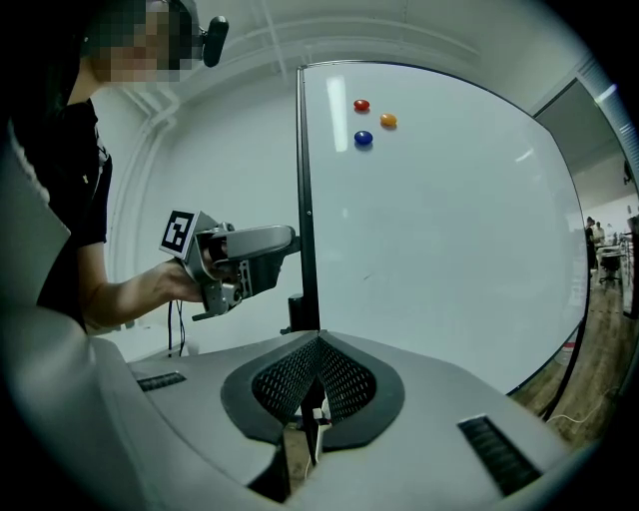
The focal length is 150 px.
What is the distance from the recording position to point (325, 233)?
21.7 cm

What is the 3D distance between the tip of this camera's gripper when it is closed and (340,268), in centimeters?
11.6

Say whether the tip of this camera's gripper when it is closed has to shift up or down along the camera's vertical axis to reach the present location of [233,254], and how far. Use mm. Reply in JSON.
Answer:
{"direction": "up", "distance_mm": 52}

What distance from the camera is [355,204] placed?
0.215 m

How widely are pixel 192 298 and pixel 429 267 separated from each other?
0.346 metres

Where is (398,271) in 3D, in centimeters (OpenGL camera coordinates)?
(11.4, -2.8, -20.4)

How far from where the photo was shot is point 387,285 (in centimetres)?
20.5

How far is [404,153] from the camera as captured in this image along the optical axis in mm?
210

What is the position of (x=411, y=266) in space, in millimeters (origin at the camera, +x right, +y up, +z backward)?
(135, -21, -202)

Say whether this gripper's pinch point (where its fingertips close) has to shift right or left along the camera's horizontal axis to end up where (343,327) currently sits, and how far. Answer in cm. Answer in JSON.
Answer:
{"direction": "right", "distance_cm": 4.2}

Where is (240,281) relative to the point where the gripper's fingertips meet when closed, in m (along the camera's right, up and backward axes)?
(-0.104, 0.013, -0.086)

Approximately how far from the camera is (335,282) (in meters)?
0.212

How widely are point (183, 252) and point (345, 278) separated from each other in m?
0.217

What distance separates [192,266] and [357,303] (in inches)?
8.84

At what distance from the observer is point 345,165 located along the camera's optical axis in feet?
0.719

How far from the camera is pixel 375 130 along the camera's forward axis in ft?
0.708

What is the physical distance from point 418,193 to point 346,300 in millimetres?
202

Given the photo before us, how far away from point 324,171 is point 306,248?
0.128m

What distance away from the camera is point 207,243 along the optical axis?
161mm

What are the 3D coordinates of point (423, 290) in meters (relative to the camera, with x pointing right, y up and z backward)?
(0.156, -0.058, -0.198)

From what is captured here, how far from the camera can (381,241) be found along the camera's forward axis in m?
0.209

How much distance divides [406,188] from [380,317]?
0.667ft
